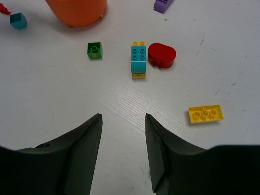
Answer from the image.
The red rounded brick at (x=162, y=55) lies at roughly 34.9cm from the camera.
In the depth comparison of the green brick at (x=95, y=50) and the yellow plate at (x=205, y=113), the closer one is the yellow plate.
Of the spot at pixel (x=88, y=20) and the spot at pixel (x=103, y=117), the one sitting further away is the spot at pixel (x=88, y=20).
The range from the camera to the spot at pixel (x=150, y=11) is 43.0cm.
